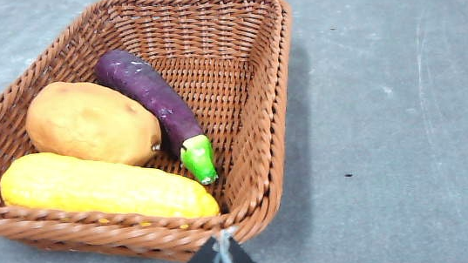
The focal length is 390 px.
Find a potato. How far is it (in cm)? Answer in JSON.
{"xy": [85, 121], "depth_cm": 23.9}
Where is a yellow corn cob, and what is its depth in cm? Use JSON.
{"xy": [45, 180], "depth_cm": 22.1}
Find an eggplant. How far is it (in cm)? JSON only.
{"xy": [120, 70], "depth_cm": 30.5}
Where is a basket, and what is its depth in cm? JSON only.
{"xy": [217, 45], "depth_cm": 39.3}
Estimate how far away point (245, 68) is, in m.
0.384
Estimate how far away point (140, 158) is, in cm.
25.0
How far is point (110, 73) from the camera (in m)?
0.310
